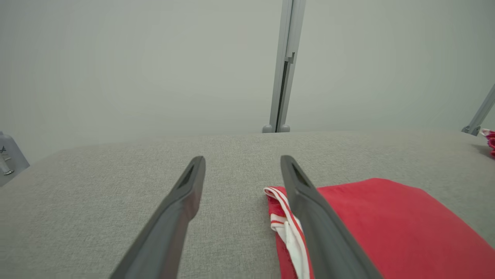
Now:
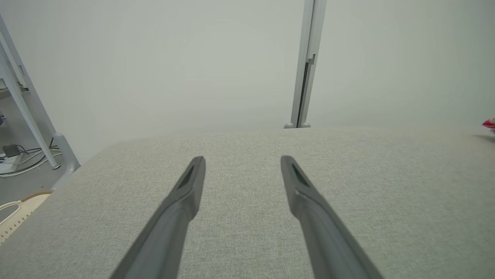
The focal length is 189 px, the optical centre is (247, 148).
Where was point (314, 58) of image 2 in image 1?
[294, 56]
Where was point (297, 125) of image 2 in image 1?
[277, 128]
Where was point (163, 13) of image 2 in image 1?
out of view
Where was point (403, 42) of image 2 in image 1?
[384, 44]
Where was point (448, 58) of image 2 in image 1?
[427, 62]
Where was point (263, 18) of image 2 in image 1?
[238, 11]
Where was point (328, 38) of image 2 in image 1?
[308, 36]
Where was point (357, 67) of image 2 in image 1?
[338, 69]
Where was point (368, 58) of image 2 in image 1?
[349, 59]
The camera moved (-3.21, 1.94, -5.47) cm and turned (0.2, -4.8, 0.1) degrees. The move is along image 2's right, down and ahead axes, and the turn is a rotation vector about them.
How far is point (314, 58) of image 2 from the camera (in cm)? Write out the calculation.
Match in image 1: (294, 56)
Lens distortion: small
With the camera's turn undone = (294, 56) rotated by (-0.2, 4.8, -0.1) degrees = (311, 54)
Disparity in y = 54 − 58 = -4 px, too small to triangulate
Depth ≈ 67.9 cm
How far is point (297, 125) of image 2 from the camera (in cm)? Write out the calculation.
Match in image 1: (277, 128)
Lens distortion: small
With the camera's turn undone = (277, 128) rotated by (-0.2, 4.8, -0.1) degrees = (293, 128)
Disparity in x = 293 − 297 = -4 px, too small to triangulate
Depth ≈ 84.0 cm
